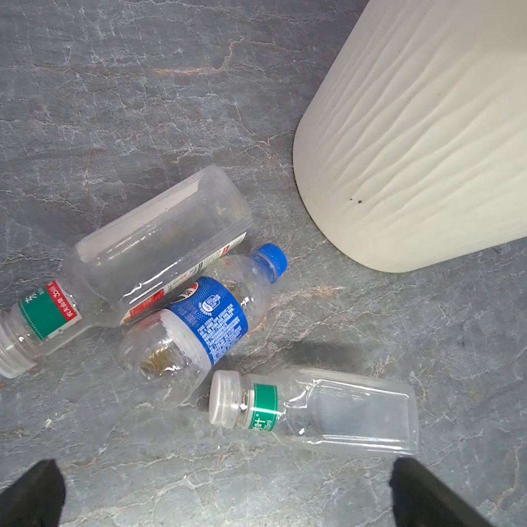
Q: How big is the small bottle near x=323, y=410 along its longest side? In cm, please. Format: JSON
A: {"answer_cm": 16.4}
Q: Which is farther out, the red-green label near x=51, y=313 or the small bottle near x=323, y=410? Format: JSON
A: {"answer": "small bottle"}
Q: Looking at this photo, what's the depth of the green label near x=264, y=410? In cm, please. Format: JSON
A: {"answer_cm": 25.3}
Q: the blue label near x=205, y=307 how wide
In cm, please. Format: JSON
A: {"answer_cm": 4.0}
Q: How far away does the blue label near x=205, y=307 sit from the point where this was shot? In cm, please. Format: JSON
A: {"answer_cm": 24.3}
